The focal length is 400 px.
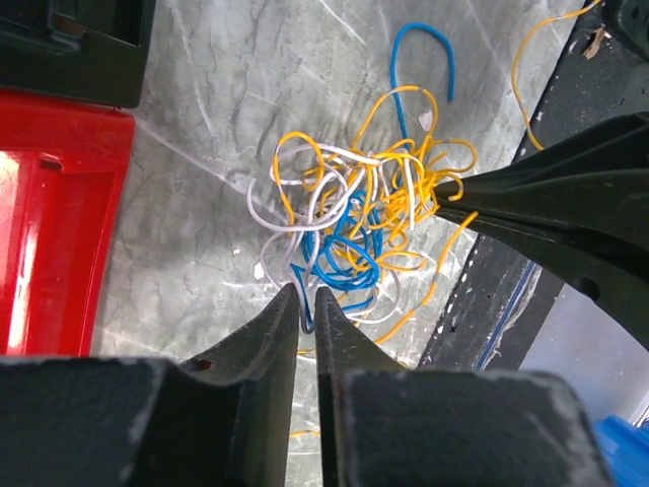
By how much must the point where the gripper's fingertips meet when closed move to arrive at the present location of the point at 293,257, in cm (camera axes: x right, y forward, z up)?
(-0.7, 2.5, 1.3)

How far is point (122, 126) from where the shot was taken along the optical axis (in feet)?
0.335

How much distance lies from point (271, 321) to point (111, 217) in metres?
0.055

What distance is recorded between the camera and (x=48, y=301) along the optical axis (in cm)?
10.3

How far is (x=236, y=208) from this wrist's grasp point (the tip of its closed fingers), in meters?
0.047

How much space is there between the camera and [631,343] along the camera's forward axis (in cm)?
43.7

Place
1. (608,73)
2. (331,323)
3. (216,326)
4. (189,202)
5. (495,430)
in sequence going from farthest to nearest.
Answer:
(608,73)
(216,326)
(189,202)
(331,323)
(495,430)

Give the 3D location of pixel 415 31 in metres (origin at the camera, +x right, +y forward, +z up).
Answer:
(0.039, 0.168, 0.091)

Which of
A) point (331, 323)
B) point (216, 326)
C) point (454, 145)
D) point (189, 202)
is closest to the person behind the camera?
point (331, 323)

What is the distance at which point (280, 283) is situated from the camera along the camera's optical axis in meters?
0.189

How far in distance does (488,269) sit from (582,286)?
141 mm

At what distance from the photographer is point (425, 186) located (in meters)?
0.172

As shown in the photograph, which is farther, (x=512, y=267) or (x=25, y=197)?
(x=512, y=267)

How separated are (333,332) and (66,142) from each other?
0.243ft

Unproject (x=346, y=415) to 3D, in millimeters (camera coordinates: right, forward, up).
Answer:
(2, 32, -14)

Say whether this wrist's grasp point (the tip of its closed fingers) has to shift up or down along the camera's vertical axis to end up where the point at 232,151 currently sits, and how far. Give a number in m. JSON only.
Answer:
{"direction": "up", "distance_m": 0.054}

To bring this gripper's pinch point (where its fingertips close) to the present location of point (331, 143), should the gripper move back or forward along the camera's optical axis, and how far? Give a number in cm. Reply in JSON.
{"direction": "forward", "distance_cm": 2.1}

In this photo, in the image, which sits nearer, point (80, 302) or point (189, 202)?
point (80, 302)

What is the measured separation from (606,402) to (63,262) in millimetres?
590

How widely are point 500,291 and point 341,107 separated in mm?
183

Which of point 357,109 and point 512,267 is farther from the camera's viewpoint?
point 512,267

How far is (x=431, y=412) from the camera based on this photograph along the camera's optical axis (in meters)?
0.032

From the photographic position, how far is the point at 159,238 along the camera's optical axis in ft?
0.504

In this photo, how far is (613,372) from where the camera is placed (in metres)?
0.447

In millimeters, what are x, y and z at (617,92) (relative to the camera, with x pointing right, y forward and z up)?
(183, 244, 95)

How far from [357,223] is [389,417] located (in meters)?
0.139

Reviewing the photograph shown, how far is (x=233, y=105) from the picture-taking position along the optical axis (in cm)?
14.6
